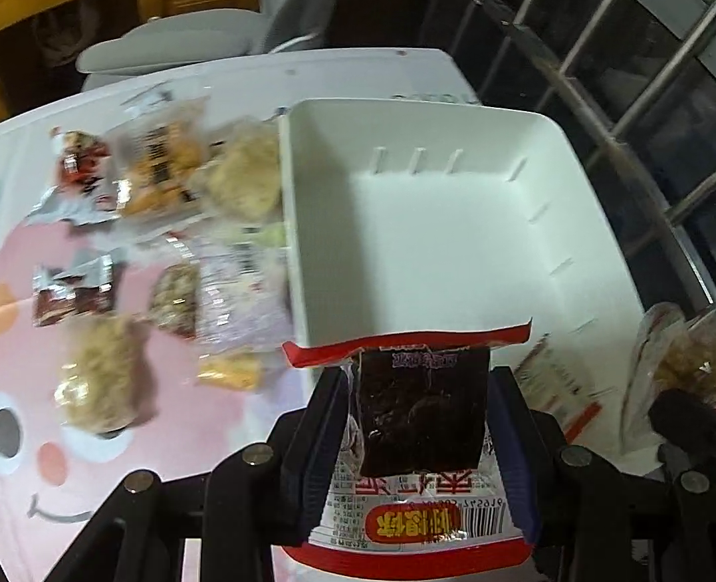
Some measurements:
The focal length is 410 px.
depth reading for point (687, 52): 25.0 cm.
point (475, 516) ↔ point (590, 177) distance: 46.3 cm.
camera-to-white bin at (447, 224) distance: 36.5 cm.
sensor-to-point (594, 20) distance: 33.9 cm.
